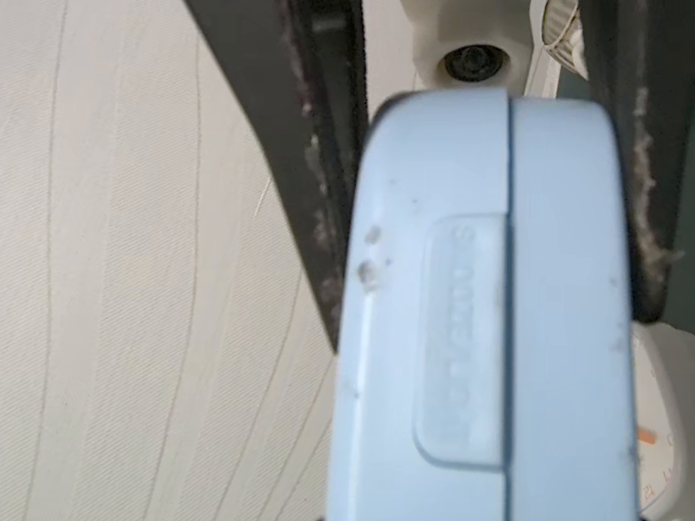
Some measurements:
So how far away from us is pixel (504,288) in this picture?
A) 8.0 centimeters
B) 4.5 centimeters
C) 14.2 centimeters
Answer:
A
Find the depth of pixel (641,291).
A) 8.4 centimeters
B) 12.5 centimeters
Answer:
A
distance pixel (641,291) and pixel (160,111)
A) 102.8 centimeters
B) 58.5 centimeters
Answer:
B
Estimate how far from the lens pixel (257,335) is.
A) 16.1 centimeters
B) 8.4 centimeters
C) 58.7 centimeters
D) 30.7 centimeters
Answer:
C
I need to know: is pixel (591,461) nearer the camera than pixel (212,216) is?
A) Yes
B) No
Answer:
A
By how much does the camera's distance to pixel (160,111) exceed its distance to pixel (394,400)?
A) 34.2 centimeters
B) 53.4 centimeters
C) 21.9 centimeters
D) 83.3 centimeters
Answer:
B
